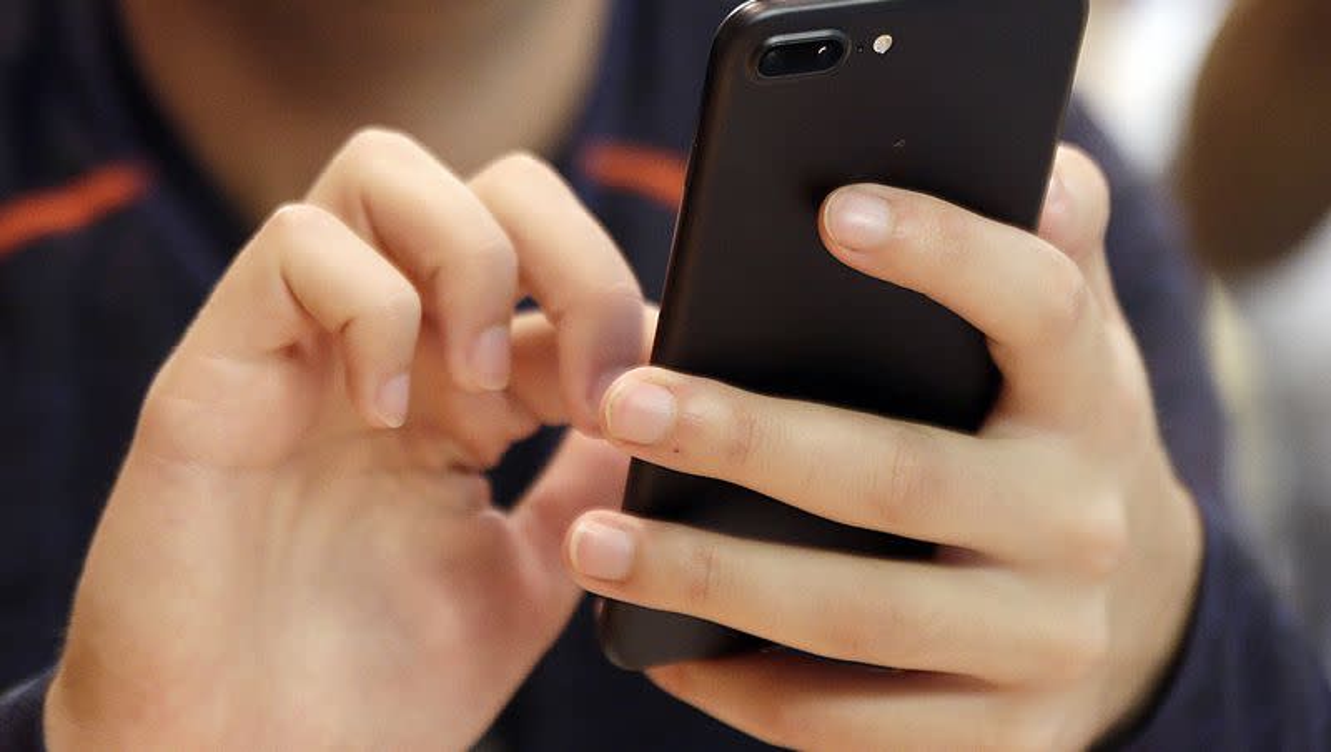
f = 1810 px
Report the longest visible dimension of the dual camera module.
28 mm
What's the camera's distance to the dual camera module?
376 mm
